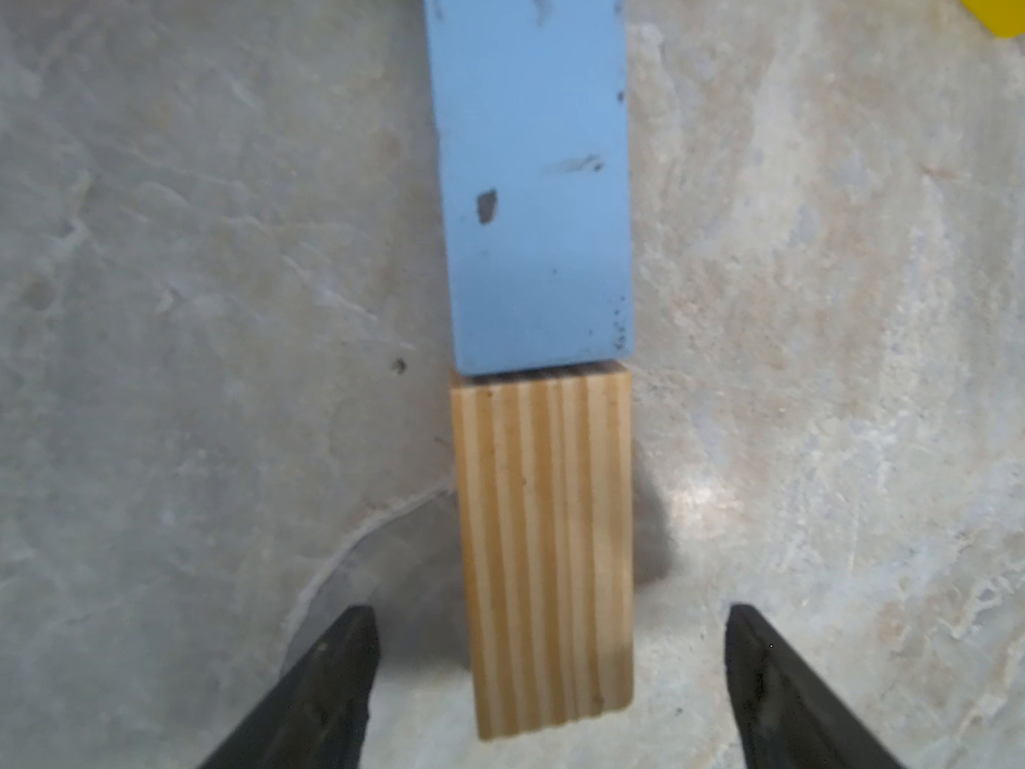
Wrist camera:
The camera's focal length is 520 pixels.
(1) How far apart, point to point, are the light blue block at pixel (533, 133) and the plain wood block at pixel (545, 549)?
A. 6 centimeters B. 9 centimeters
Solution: A.
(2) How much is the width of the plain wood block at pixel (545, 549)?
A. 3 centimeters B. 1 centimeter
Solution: A.
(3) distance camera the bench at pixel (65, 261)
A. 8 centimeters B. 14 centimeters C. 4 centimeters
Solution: A.
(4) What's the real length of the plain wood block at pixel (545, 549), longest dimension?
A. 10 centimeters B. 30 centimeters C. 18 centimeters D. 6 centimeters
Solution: D.
